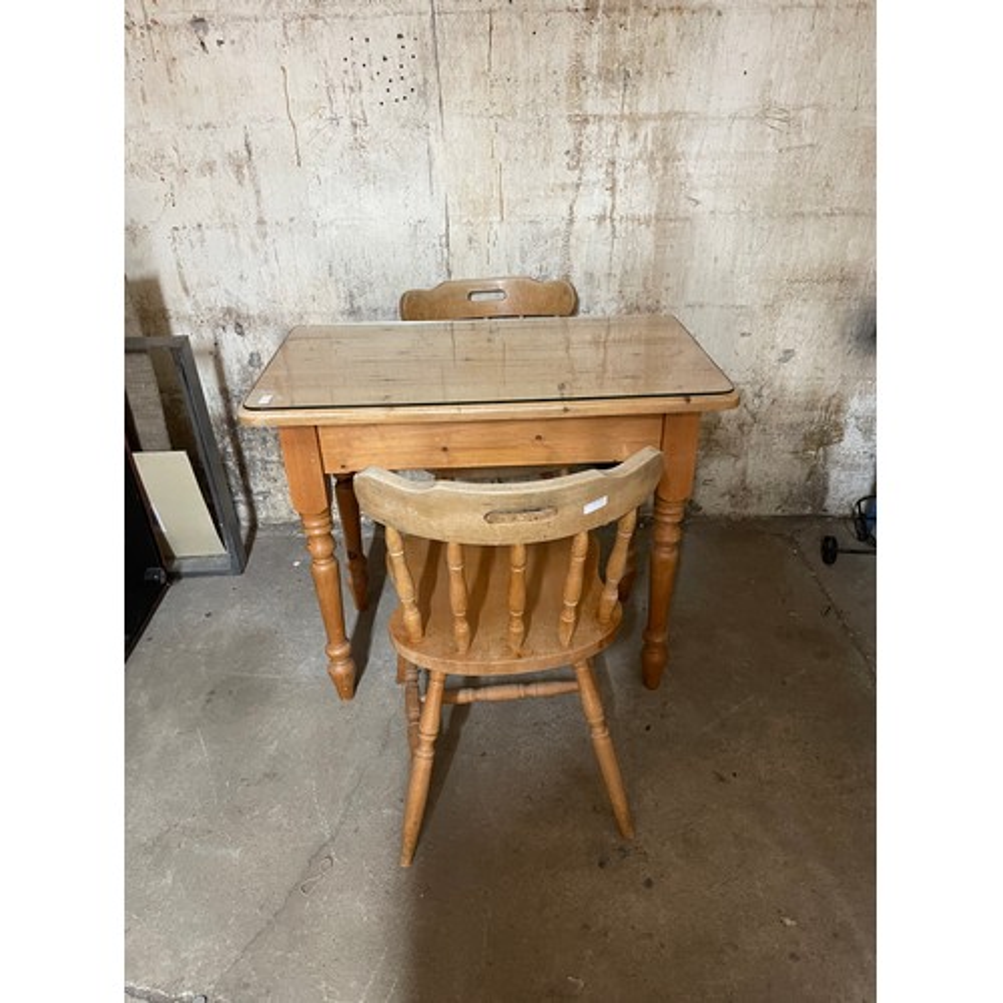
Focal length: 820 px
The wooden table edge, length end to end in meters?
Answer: Roughly 0.89 metres.
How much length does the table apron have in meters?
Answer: Roughly 0.63 metres.
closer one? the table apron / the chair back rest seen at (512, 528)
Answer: The chair back rest.
